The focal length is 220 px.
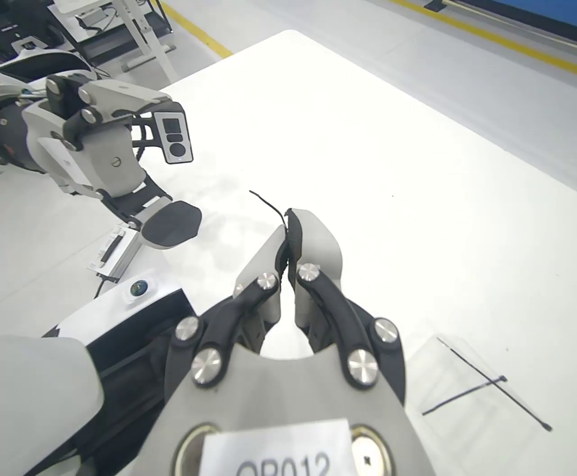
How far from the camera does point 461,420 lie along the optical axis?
0.229m

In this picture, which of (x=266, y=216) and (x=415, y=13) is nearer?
(x=266, y=216)

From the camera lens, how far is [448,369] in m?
0.249

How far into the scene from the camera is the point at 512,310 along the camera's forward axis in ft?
0.885

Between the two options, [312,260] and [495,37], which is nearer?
[312,260]

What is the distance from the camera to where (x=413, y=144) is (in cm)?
38.3

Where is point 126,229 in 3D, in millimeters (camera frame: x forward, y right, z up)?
(1084, -895, -12)

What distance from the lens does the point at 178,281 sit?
30.8 cm

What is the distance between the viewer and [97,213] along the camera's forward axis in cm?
119.1

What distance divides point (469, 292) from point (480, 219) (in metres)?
0.120

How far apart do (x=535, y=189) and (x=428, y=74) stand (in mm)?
1491

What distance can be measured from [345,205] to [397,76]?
1.554 metres

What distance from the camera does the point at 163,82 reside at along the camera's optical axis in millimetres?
1625

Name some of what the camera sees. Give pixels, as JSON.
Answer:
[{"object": "zip tie", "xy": [268, 204]}]

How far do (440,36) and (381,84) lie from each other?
1693 millimetres

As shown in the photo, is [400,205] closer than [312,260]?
No

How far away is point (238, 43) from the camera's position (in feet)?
5.573

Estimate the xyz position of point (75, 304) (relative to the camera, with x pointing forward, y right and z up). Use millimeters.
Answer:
(1013, -1106, -398)
